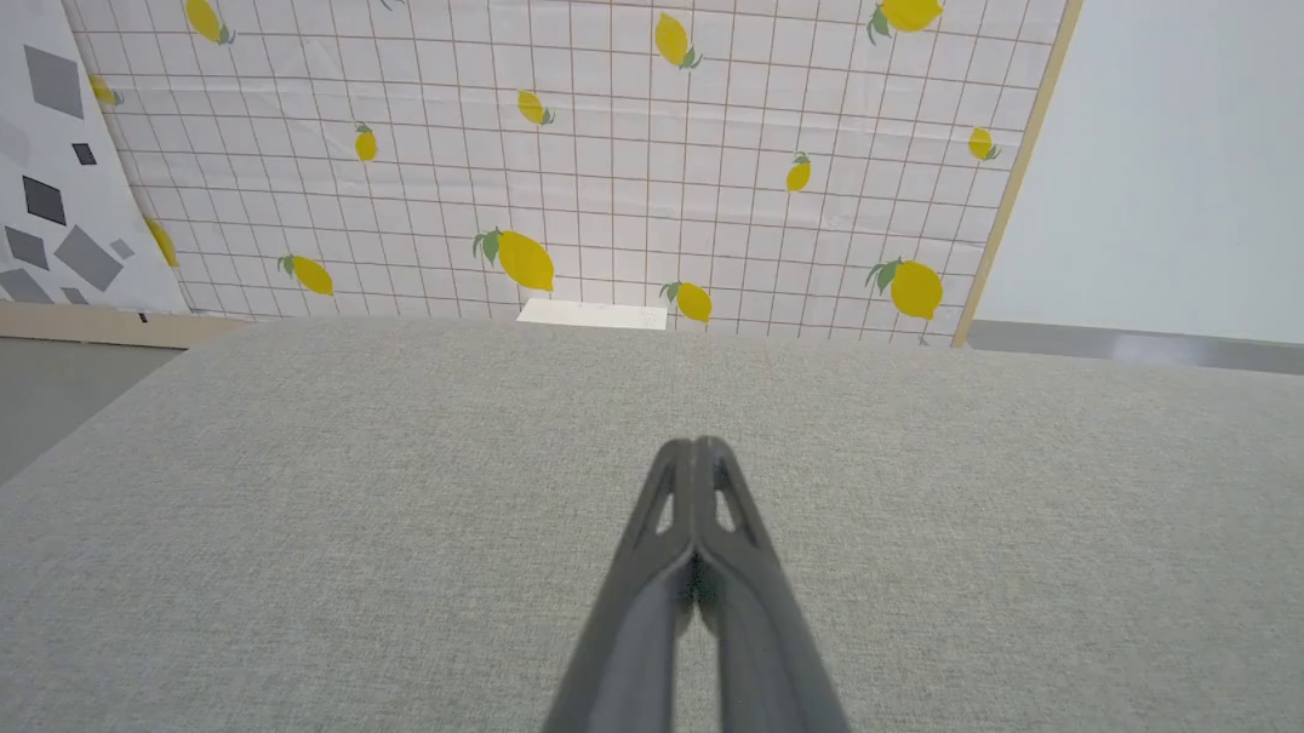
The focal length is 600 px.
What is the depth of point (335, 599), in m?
0.219
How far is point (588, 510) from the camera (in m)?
0.261
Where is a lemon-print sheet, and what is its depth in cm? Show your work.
Pixel: (726, 161)
Endpoints: (127, 172), (1011, 172)
Apparent size = 1011 - 127 = 884 px
Actual size ≈ 127.9 cm
Distance = focal length · actual size / apparent size = 600 · 127.9 / 884 = 86.8 cm
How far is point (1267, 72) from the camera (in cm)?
87.5
